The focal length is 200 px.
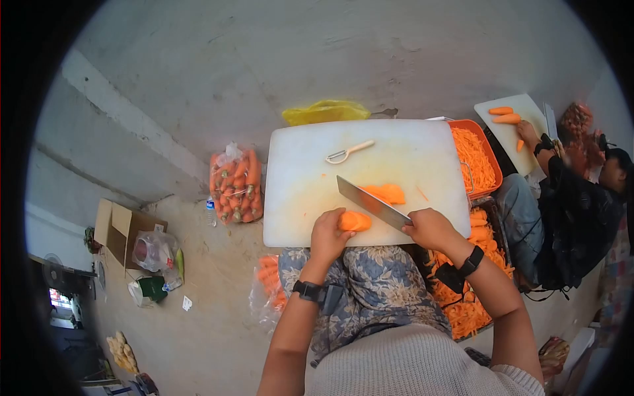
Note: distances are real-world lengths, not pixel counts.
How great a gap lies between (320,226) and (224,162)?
0.612 meters

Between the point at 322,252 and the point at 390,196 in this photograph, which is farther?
the point at 390,196

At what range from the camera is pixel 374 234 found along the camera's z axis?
0.491 metres

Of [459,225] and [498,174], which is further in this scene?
[498,174]

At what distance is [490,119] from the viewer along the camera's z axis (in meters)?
0.583

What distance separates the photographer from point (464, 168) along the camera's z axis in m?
0.606

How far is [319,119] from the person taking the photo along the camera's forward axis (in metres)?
0.763

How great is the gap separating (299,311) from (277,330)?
0.200 ft

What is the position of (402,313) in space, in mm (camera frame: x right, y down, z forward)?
(170, 264, 449)

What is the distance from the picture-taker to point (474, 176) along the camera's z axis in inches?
23.69

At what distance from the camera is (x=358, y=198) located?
495 mm

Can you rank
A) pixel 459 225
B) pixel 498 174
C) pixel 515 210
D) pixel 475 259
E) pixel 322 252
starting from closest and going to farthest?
pixel 475 259 → pixel 322 252 → pixel 459 225 → pixel 515 210 → pixel 498 174

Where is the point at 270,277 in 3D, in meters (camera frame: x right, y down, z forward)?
(-0.236, 0.250, 0.692)

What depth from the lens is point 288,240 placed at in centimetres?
50.9

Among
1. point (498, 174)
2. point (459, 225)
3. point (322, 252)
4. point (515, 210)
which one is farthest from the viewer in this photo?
point (498, 174)

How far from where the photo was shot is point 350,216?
46.7cm

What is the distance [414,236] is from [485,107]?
2.318 ft

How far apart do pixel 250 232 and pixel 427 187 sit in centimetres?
84.8

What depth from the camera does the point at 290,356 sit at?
298 mm

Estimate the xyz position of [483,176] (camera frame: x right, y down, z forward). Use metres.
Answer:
(0.556, -0.126, 0.604)

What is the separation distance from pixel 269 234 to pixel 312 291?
21.4cm

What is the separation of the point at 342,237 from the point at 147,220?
1498mm

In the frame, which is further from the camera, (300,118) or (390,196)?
(300,118)
